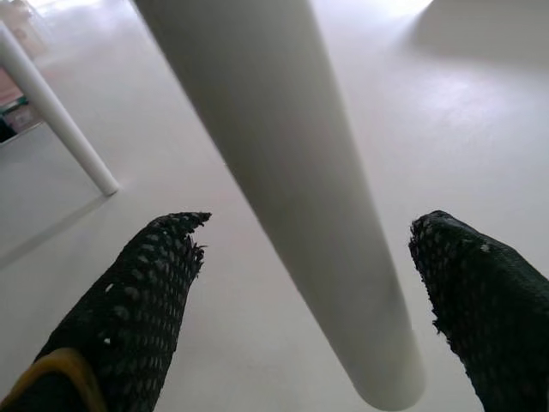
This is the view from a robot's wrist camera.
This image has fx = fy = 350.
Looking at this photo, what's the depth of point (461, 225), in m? 0.083 m
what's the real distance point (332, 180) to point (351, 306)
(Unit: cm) 3.6 cm
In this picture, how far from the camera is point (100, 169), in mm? 519 mm
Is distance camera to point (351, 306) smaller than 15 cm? yes
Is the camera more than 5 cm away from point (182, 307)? yes
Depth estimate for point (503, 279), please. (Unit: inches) 2.6 in
